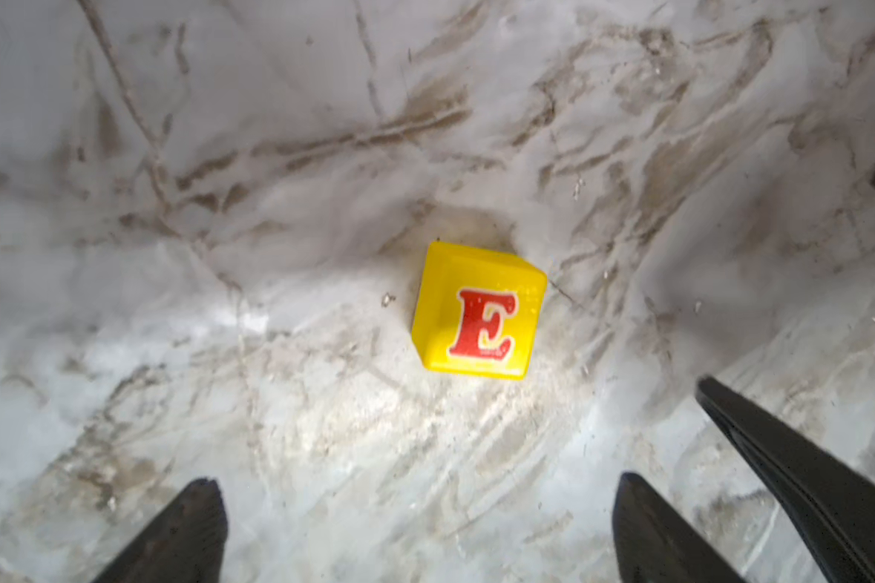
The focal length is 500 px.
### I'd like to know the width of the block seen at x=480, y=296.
About 1.2 inches.

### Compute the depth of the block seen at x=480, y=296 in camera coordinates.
About 5.0 inches.

